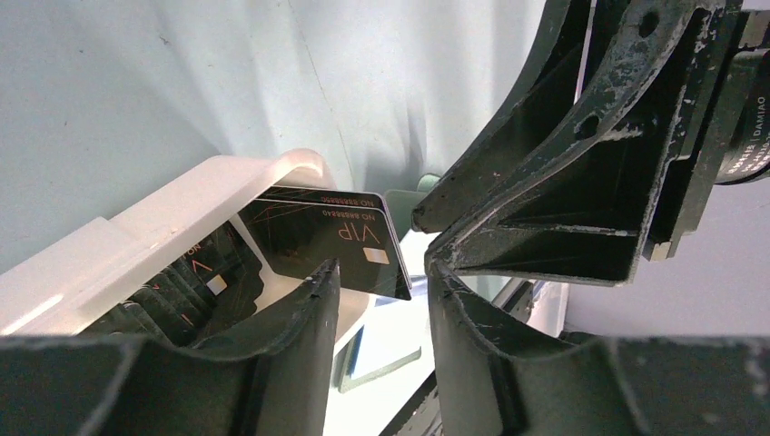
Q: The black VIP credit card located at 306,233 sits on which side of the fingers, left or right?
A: Left.
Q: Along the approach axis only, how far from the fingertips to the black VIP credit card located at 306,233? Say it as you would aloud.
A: Three centimetres.
